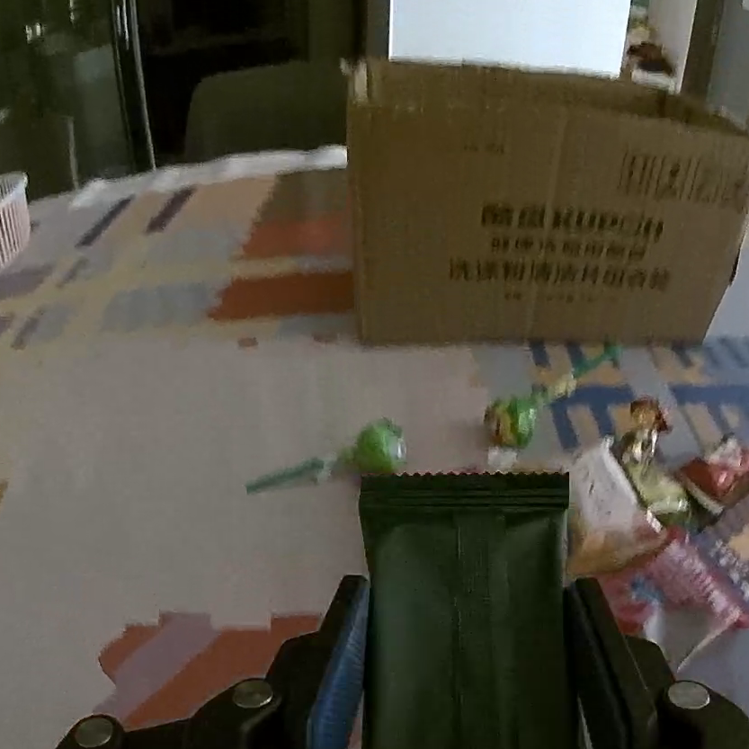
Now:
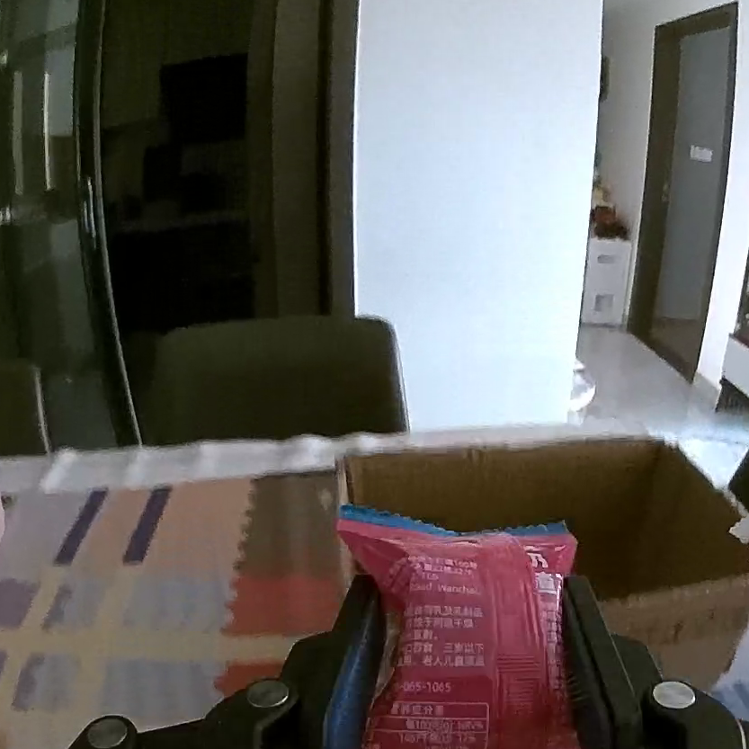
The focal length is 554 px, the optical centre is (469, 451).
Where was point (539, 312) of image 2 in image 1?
hidden
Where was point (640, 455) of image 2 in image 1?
[643, 96]
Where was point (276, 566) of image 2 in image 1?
[292, 219]
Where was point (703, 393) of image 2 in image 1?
hidden
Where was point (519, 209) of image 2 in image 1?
[556, 8]
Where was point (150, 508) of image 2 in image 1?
[174, 201]
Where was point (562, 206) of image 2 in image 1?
[600, 9]
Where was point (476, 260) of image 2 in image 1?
[511, 51]
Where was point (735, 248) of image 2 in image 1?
out of view
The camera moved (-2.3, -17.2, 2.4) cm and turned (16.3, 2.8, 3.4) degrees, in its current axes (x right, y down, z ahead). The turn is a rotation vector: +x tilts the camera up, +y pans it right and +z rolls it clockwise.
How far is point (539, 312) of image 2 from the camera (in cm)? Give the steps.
Same point in image 1: hidden, so can't triangulate
Depth by eye ≈ 145.3 cm
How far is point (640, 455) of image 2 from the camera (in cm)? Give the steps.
Same point in image 1: (643, 96)
Lens distortion: too large to triangulate
Depth by eye ≈ 38.7 cm
